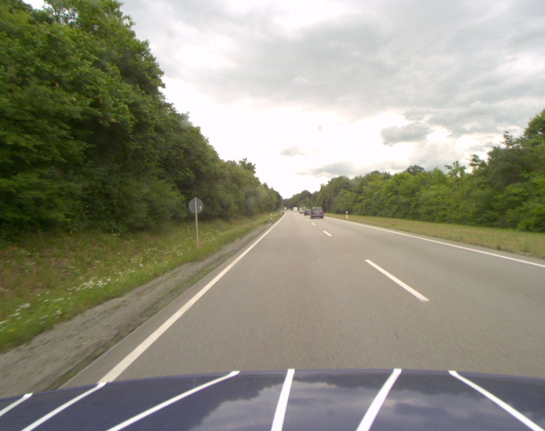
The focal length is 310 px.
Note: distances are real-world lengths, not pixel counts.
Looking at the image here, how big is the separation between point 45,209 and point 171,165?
397 inches

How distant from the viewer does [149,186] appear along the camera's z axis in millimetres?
15075

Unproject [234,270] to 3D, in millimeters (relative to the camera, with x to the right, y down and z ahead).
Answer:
(-1008, 1516, 8772)

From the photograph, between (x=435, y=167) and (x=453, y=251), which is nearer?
(x=453, y=251)

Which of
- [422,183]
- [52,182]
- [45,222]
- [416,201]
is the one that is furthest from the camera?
[422,183]

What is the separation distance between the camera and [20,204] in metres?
8.10

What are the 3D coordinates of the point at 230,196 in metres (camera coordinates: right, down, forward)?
(-3.86, -1.74, 30.15)

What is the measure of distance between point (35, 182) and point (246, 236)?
512 inches

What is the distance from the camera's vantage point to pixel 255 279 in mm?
7653

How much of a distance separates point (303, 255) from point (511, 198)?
72.0 ft

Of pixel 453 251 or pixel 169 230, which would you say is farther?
pixel 169 230

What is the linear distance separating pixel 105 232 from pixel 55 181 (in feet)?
12.2

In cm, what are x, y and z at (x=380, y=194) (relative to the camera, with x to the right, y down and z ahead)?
(2306, -446, 6513)

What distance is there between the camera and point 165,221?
16614mm

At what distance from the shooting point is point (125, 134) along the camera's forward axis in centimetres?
1154

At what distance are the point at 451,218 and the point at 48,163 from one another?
36894 mm

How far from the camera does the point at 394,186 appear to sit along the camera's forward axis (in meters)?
58.3

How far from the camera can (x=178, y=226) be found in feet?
65.1

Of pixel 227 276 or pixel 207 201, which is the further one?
pixel 207 201

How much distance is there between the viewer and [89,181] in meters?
10.8

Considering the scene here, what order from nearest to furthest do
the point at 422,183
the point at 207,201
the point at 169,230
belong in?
the point at 169,230, the point at 207,201, the point at 422,183

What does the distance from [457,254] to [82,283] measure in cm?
1100

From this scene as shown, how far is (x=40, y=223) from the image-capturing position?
9.22m
